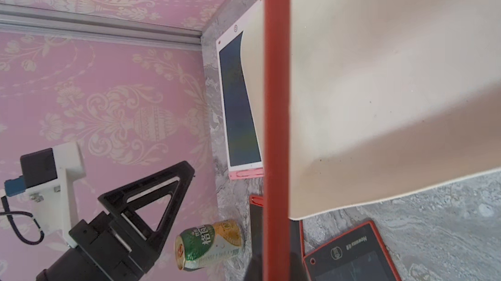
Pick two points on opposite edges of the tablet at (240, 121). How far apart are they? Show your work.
Real size ≈ 28.2 cm
Edges: (233, 24), (244, 177)
Size in the image = sqrt((244 - 233)^2 + (177 - 24)^2) = 153 px
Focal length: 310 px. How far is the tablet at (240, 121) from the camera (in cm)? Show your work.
Distance = focal length * real size / size in the image = 310 * 28.2 / 153 = 57.1 cm
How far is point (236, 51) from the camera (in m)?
0.605
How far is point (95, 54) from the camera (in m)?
0.686
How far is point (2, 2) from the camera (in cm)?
59.0
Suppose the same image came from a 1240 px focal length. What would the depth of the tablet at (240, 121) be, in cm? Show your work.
Distance = focal length * real size / size in the image = 1240 * 28.2 / 153 = 228.5 cm
